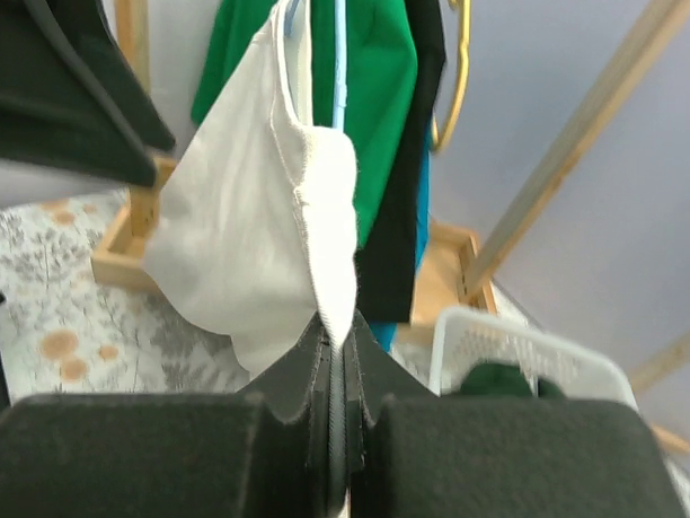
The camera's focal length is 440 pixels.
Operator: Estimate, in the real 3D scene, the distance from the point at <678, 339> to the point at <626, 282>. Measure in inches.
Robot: Best guess: 4 in.
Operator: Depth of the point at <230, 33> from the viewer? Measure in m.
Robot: 0.56 m from the camera.
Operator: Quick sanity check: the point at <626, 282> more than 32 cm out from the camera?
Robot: Yes
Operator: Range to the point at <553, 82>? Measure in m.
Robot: Somewhere near 0.66 m.
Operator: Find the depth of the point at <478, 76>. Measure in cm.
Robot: The point at <478, 76> sits about 76 cm away.
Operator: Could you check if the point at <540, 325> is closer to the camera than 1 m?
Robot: Yes
